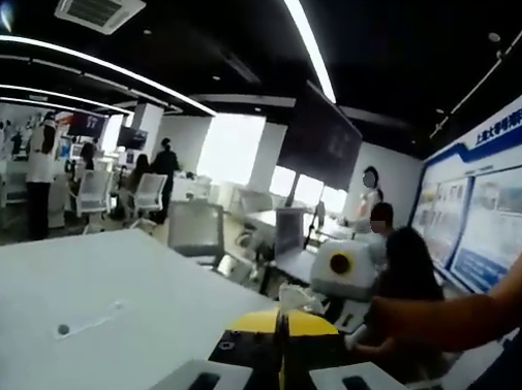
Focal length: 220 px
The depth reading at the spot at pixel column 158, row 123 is 5.6 meters.
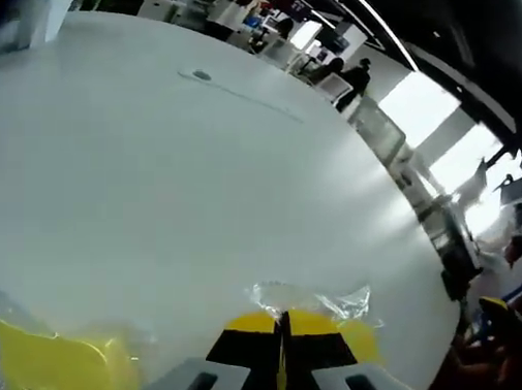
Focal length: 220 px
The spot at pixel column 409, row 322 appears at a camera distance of 0.2 meters.
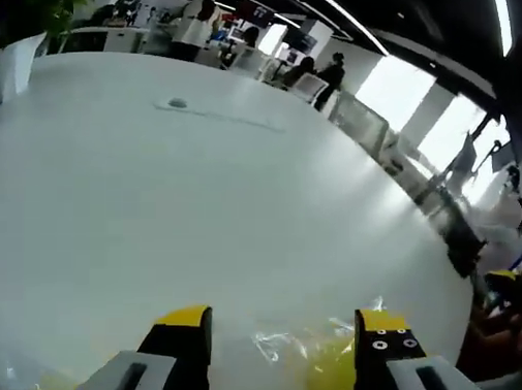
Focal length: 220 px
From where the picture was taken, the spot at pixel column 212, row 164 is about 0.3 meters away.
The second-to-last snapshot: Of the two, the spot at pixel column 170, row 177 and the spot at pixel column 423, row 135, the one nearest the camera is the spot at pixel column 170, row 177.
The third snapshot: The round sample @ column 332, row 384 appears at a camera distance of 0.1 meters.
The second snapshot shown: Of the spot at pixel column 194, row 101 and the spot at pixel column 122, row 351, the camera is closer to the spot at pixel column 122, row 351.
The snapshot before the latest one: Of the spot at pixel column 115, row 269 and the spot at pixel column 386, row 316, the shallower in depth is the spot at pixel column 115, row 269.
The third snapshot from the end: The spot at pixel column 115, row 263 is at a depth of 0.7 meters.
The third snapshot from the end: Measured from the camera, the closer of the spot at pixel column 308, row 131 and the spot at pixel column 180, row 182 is the spot at pixel column 308, row 131.
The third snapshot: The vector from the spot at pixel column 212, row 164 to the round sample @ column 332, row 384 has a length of 0.3 meters.
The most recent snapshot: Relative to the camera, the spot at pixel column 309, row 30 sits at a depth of 4.5 meters.
